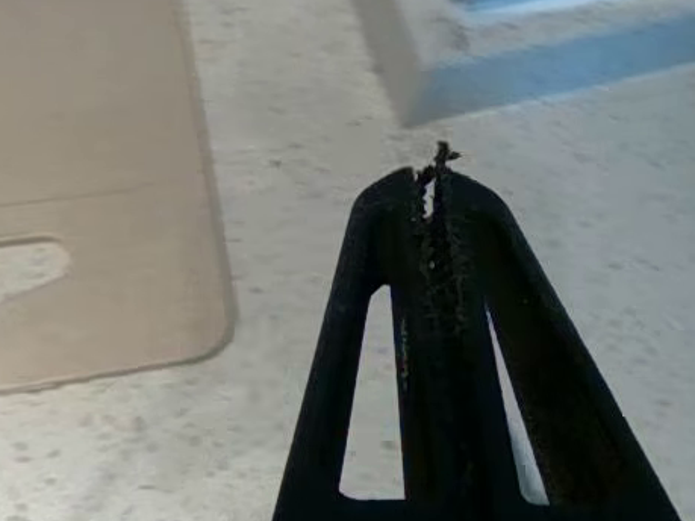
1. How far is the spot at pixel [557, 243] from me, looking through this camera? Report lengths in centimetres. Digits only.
34.4
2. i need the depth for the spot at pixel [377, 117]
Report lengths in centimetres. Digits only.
35.0
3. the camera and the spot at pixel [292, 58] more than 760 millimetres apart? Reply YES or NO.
NO
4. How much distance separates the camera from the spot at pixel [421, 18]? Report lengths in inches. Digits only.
12.6
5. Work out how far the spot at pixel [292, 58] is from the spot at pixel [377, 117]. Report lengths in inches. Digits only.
1.5
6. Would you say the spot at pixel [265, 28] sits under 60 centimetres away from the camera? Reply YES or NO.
YES
